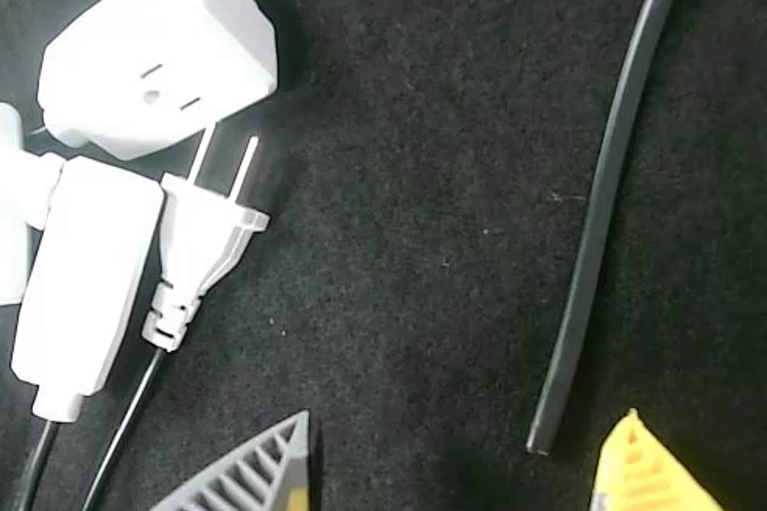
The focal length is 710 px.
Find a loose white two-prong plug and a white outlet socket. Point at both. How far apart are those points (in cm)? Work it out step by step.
Loose white two-prong plug: at (200, 239), depth ≈ 16.2 cm
White outlet socket: at (161, 56), depth ≈ 15.4 cm
Offset in the image plane ≈ 3.9 cm
Depth offset = 16.2 − 15.4 = 0.8 cm
Total distance = √(offset in the image plane² + depth offset²) = √(3.9² + 0.8²) = 4.0 cm
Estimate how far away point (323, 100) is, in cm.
16.8
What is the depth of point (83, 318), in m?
0.158
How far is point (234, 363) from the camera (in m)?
0.168
